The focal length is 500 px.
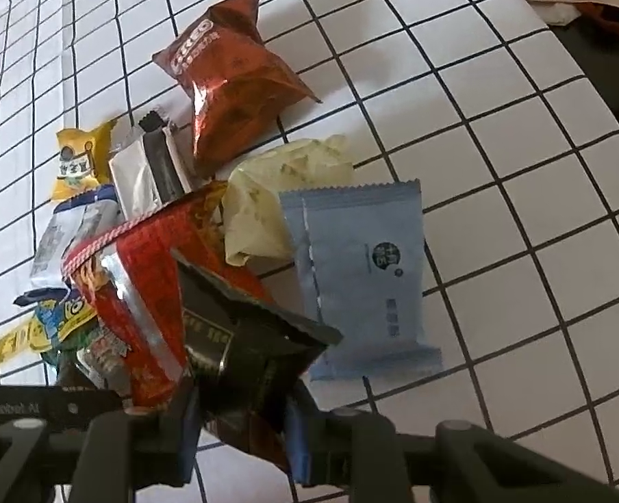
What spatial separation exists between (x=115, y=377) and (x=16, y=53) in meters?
0.366

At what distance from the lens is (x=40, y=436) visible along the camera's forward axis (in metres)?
0.078

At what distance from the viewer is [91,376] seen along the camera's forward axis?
0.253 meters

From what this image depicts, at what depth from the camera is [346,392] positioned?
0.230 m

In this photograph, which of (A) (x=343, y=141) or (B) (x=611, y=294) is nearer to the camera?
(B) (x=611, y=294)

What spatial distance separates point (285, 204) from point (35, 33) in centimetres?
37.4

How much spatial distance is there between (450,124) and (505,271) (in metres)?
0.083

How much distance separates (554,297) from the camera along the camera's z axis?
0.216m

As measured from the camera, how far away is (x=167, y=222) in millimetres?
220

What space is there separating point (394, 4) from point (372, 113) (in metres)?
0.086

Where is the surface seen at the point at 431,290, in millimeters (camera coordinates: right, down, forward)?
(58, 18, 235)

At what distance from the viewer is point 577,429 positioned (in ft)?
0.635

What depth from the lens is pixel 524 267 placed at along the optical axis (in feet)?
0.736

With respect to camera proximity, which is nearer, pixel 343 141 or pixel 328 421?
pixel 328 421

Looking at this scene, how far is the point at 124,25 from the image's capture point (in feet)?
1.215

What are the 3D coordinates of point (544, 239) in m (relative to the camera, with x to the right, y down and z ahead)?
(0.112, -0.007, 0.225)

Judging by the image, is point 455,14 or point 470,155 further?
point 455,14

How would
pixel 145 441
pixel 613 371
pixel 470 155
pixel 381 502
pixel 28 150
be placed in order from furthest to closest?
1. pixel 28 150
2. pixel 470 155
3. pixel 613 371
4. pixel 145 441
5. pixel 381 502

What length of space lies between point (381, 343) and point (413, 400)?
33mm

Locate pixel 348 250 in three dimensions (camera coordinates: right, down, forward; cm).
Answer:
(1.7, -0.1, 21.3)

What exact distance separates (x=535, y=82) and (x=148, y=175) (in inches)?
8.89

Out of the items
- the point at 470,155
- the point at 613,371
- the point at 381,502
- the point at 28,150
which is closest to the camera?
the point at 381,502

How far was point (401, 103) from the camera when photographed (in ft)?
0.888
